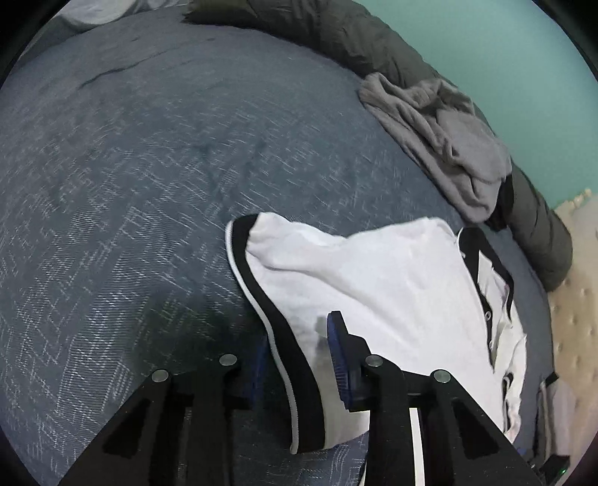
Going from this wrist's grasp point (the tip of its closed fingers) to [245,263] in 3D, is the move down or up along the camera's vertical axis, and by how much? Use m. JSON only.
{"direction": "up", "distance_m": 0.030}

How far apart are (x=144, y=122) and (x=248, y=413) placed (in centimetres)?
22.5

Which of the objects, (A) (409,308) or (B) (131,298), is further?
(A) (409,308)

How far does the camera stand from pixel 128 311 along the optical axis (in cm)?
9.1

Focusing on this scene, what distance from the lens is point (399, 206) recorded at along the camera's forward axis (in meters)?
0.24

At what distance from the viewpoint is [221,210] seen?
0.463 ft

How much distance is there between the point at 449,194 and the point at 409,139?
0.12m

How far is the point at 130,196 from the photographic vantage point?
4.49 inches

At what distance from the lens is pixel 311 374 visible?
4.39 inches

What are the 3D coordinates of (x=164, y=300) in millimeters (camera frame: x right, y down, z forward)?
(-70, 24, 104)

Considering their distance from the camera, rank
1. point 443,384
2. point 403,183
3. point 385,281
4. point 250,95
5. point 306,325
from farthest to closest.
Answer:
point 403,183, point 250,95, point 385,281, point 306,325, point 443,384

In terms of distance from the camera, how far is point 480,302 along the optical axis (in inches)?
9.38

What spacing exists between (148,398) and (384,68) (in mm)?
649

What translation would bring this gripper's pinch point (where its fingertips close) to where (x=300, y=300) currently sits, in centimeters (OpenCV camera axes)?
(0.1, -0.8, 0.3)

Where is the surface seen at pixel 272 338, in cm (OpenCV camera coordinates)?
(-1.4, 4.4, 11.5)

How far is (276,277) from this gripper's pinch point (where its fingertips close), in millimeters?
25

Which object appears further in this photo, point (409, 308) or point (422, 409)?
point (409, 308)

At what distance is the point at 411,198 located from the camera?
0.857 ft

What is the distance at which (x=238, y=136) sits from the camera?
0.18 meters

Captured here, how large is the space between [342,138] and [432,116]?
1.035ft

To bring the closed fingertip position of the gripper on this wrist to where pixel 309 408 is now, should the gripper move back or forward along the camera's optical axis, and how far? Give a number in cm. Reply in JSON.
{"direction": "back", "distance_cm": 2.9}

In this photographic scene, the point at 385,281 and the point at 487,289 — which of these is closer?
the point at 385,281

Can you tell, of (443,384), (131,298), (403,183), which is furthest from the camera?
(403,183)

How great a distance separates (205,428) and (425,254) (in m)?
0.23

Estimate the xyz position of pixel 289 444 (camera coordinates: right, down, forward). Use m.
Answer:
(-0.005, 0.107, 0.097)

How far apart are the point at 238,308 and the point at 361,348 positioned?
0.223 ft

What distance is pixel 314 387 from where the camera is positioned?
10.8 centimetres
